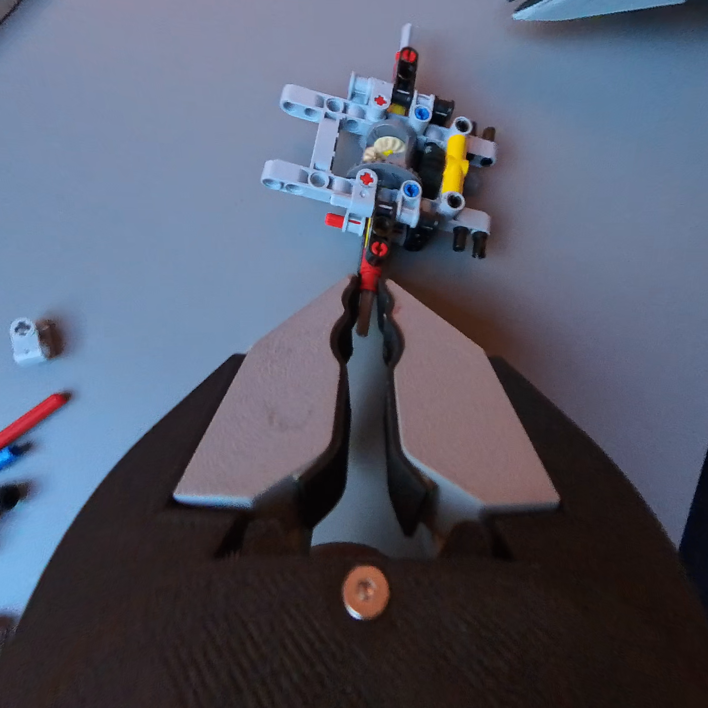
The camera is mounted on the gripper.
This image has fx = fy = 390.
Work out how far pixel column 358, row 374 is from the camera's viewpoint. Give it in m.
0.151 meters from the camera.

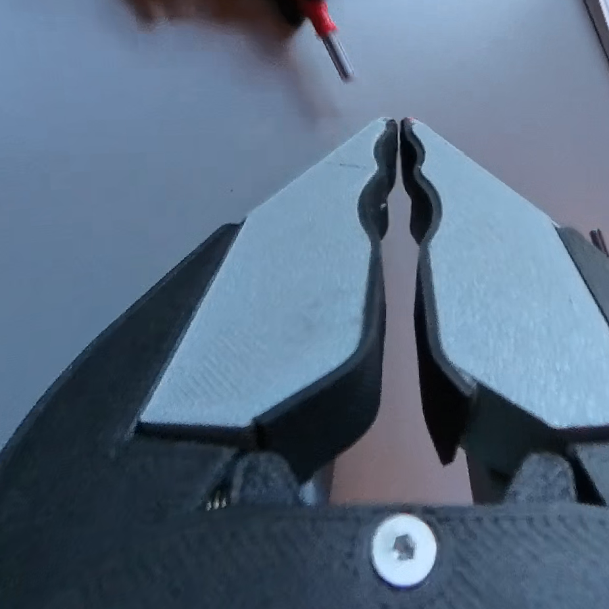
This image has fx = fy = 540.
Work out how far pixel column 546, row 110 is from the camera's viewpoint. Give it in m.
0.214 meters from the camera.

